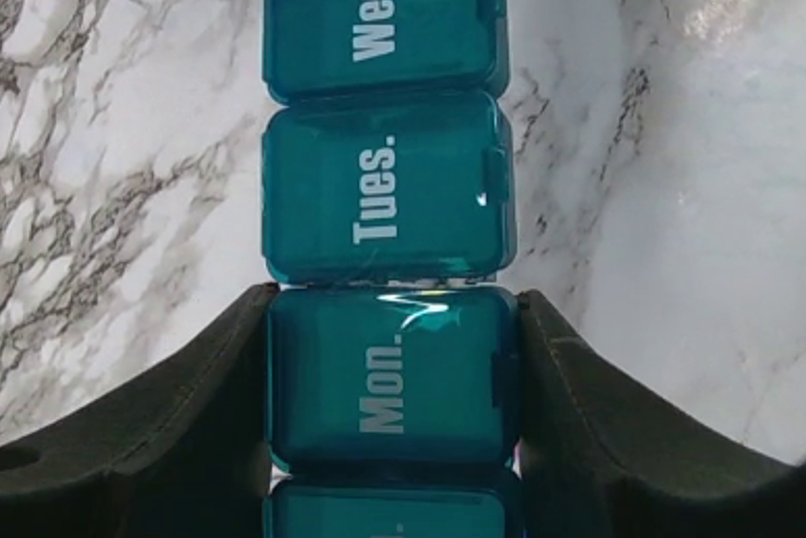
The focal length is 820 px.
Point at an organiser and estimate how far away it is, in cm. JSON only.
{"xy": [385, 11], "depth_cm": 12.7}
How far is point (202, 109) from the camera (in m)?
0.261
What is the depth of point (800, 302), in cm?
20.1
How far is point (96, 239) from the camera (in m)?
0.273
